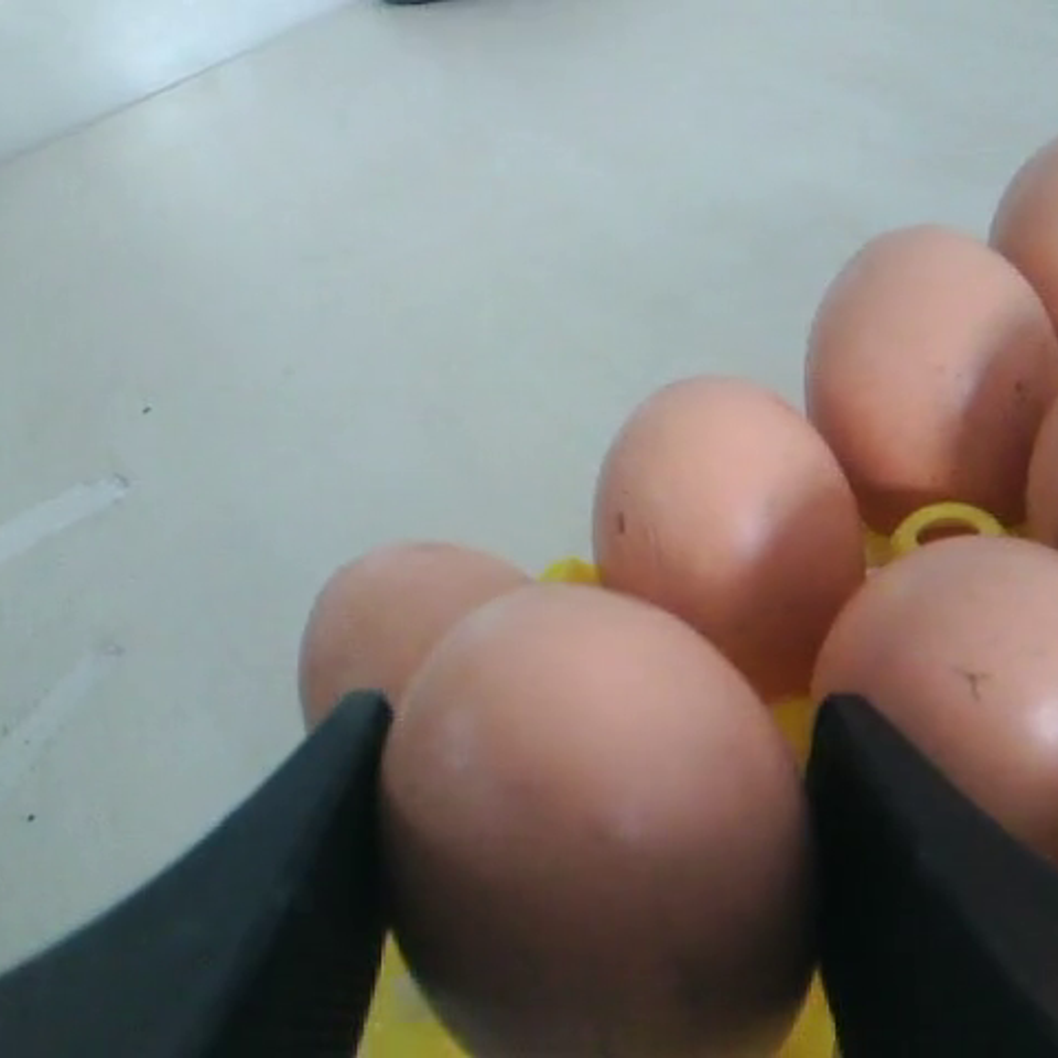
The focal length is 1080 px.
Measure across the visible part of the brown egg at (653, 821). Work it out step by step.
Actual span: about 3.8 cm
Edge pixels: (386, 821), (805, 821)
Apparent span = 805 - 386 = 419 px
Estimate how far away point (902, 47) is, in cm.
42.1
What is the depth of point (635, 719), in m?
0.093
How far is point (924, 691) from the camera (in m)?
0.119
